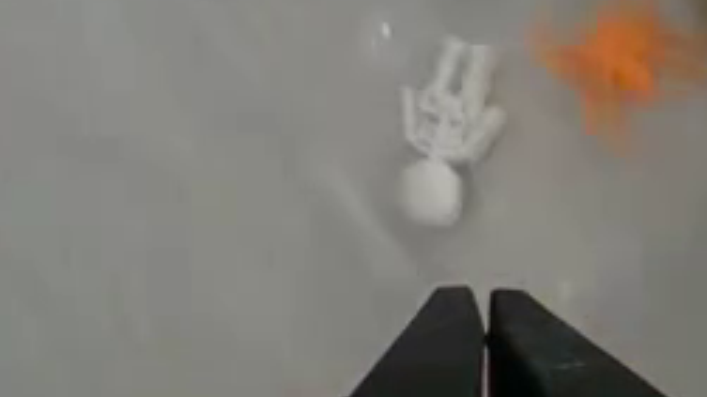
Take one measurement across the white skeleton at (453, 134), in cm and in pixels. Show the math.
Physical size ≈ 3.6 cm
Endpoints: (451, 224), (456, 41)
Size in pixels = √((456 - 451)² + (224 - 41)²) = 183 px
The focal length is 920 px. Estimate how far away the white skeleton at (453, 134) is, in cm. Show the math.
Distance = focal length · physical size / size in pixels = 920 · 3.6 / 183 = 18.1 cm
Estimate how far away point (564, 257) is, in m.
0.169
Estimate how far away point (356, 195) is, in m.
0.182
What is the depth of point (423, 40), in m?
0.181
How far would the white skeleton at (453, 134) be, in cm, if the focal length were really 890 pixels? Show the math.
Distance = focal length · physical size / size in pixels = 890 · 3.6 / 183 = 17.5 cm
